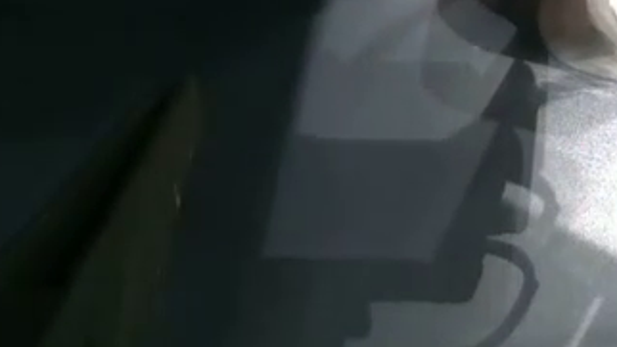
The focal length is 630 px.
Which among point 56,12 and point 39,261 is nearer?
point 39,261

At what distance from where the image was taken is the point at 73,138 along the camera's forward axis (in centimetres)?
21.4

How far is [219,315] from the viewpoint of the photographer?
0.678ft

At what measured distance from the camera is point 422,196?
0.632 ft

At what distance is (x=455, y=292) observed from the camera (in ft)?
0.64

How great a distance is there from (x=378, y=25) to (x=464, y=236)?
0.07m

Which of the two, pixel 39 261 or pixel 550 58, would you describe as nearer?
pixel 39 261

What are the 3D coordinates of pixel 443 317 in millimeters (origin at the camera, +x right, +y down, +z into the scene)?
(43, 45, 197)

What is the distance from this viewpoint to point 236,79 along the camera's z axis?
19.8 centimetres

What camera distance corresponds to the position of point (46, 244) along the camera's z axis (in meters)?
0.09

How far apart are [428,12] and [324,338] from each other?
0.11 m

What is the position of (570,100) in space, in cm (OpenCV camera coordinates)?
(8.2, -2.2, 18.7)

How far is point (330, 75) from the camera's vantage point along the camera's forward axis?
192 millimetres

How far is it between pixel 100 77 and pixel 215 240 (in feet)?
0.21

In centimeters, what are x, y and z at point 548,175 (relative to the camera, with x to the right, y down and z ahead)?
(7.6, 0.1, 19.0)

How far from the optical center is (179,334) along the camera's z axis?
0.21 metres

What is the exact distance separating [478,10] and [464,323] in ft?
0.32

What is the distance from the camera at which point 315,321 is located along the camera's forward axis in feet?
0.66

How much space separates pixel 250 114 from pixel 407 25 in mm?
56

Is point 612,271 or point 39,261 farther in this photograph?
point 612,271

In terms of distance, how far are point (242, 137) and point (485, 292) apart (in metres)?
0.09
